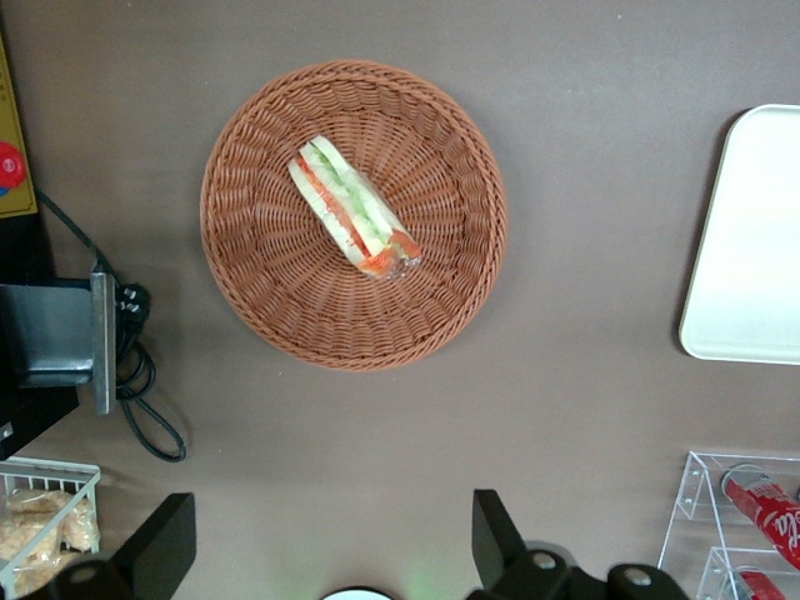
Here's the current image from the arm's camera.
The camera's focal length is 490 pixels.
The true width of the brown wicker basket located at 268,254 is 11 in.
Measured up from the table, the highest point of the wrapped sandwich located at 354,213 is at 5 in.
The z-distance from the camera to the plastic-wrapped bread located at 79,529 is 23 in.
